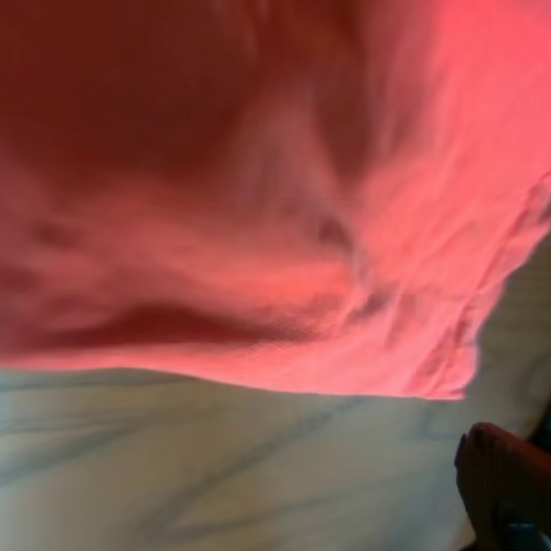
Measured from the fingertips in the gripper frame, the fabric seen at x=215, y=190 lies 1mm to the left, 41mm up and 36mm forward.
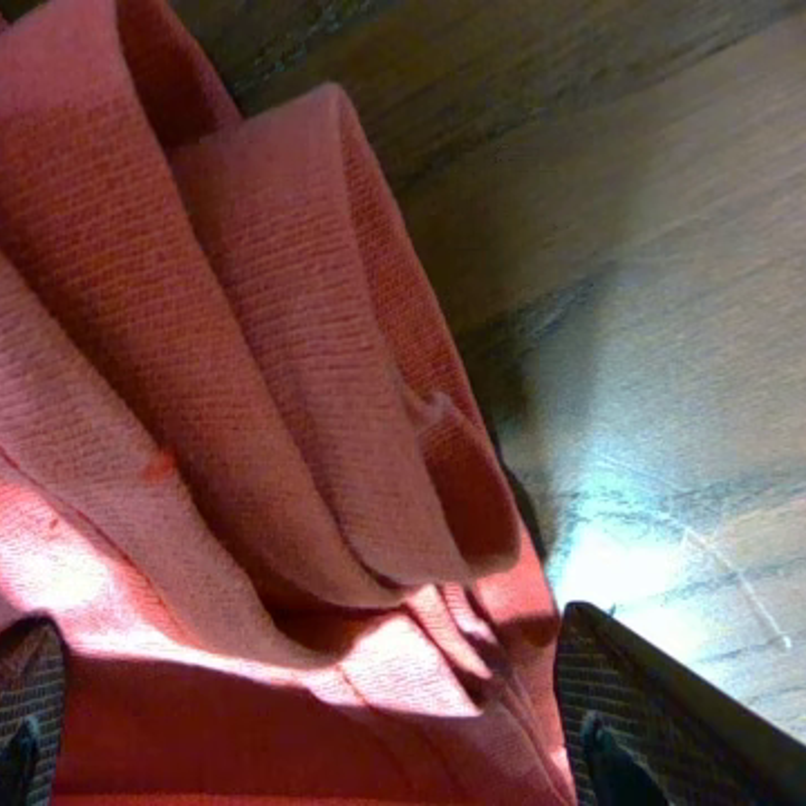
Measured from the fingertips in the gripper frame, the fabric seen at x=25, y=368 lies 22mm to the left, 49mm up and 17mm back.
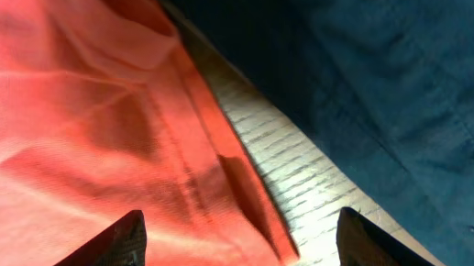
Measured from the fingertips in the gripper frame, the fabric seen at x=93, y=138 lies 57mm to the left, 17mm up and 32mm forward.
